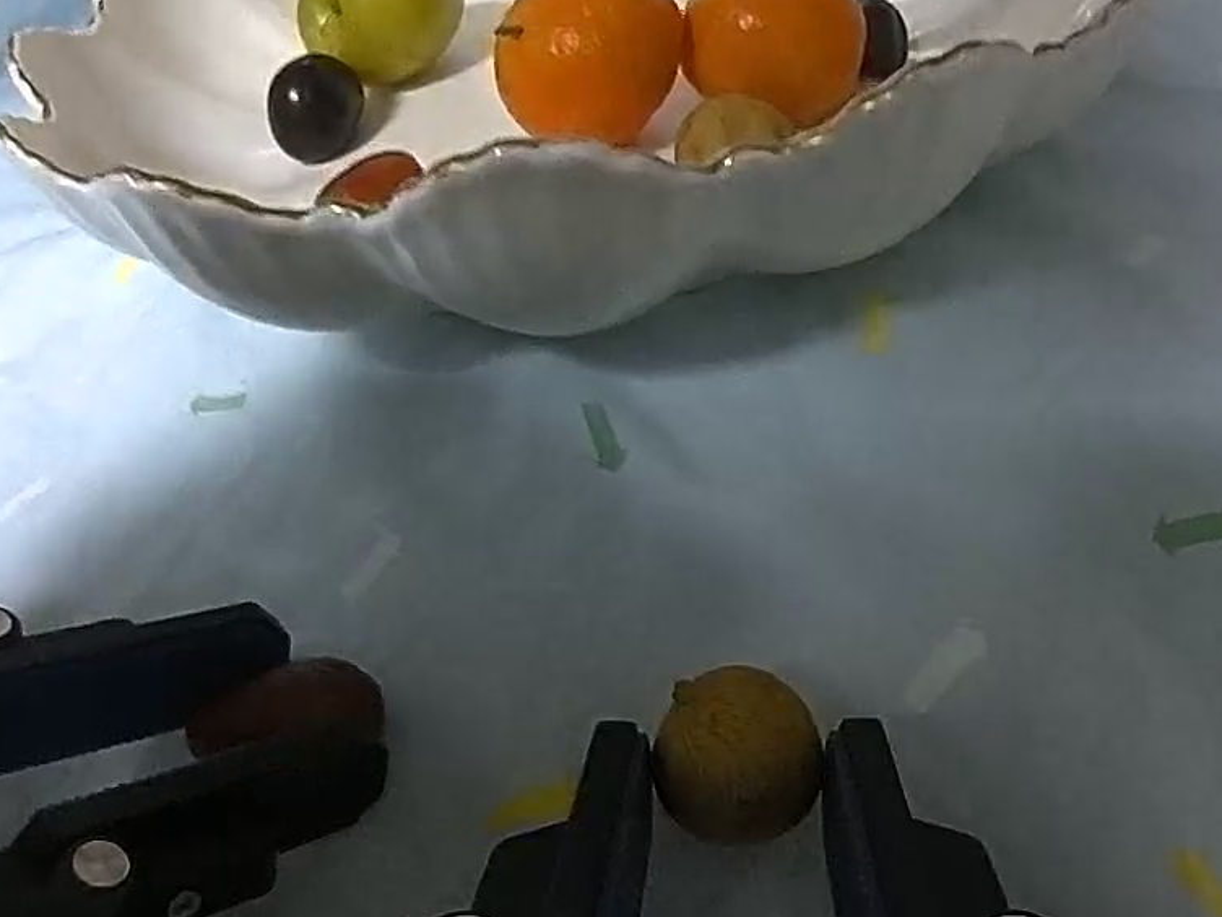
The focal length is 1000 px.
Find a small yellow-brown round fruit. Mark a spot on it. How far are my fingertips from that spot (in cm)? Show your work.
Where the fingertips would meet: pixel (744, 754), depth ≈ 12.9 cm
Small yellow-brown round fruit: pixel (736, 750), depth ≈ 11.7 cm
Forward = object depth - fingertip depth = 11.7 - 12.9 = -1.2 cm
Right of the fingertips ≈ -0.1 cm
Down from the fingertips ≈ -0.4 cm
Distance = √(forward² + right² + down²) = √((-1.2)² + (-0.1)² + (-0.4)²) = 1.3 cm
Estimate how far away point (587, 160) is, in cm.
11.9
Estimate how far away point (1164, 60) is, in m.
0.248
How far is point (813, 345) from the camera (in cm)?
18.5
